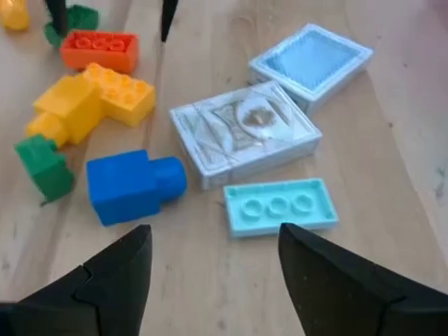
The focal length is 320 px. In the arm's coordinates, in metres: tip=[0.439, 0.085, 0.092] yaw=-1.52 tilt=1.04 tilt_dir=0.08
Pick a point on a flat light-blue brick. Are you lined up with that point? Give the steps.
Flat light-blue brick: pixel (276, 207)
Going straight down, the gripper lands at: (212, 313)
Gap right in the image ≈ 0.043 m
Gap up in the image ≈ 0.060 m
Image right, in the arm's axes = (cos(yaw), sin(yaw)) = (cos(-1.52), sin(-1.52)) = (0.051, -0.999)
Image up, in the arm's axes = (-sin(yaw), cos(yaw)) = (0.999, 0.051)
Move = gap right × image right + gap up × image up = 0.043 × (0.051, -0.999) + 0.060 × (0.999, 0.051) = (0.062, -0.040) m
New position = tip + move = (0.439, 0.085) + (0.062, -0.040) = (0.501, 0.045) m
Distance to move = √(0.062² + (-0.040)²) = 0.074 m
Lined up (within 0.02 m)? 0.074 ≥ 0.02, so no
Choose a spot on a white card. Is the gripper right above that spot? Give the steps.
White card: pixel (246, 126)
Going straight down, the gripper lands at: (212, 313)
Gap right in the image ≈ 0.031 m
Gap up in the image ≈ 0.121 m
Image right, in the arm's axes = (cos(yaw), sin(yaw)) = (cos(-1.52), sin(-1.52)) = (0.051, -0.999)
Image up, in the arm's axes = (-sin(yaw), cos(yaw)) = (0.999, 0.051)
Move = gap right × image right + gap up × image up = 0.031 × (0.051, -0.999) + 0.121 × (0.999, 0.051) = (0.122, -0.025) m
New position = tip + move = (0.439, 0.085) + (0.122, -0.025) = (0.561, 0.060) m
Distance to move = √(0.122² + (-0.025)²) = 0.125 m
Lined up (within 0.02 m)? 0.125 ≥ 0.02, so no
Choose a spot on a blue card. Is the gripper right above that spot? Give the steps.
Blue card: pixel (312, 60)
Going straight down, the gripper lands at: (212, 313)
Gap right in the image ≈ 0.094 m
Gap up in the image ≈ 0.194 m
Image right, in the arm's axes = (cos(yaw), sin(yaw)) = (cos(-1.52), sin(-1.52)) = (0.051, -0.999)
Image up, in the arm's axes = (-sin(yaw), cos(yaw)) = (0.999, 0.051)
Move = gap right × image right + gap up × image up = 0.094 × (0.051, -0.999) + 0.194 × (0.999, 0.051) = (0.199, -0.084) m
New position = tip + move = (0.439, 0.085) + (0.199, -0.084) = (0.638, 0.001) m
Distance to move = √(0.199² + (-0.084)²) = 0.216 m
Lined up (within 0.02 m)? 0.216 ≥ 0.02, so no
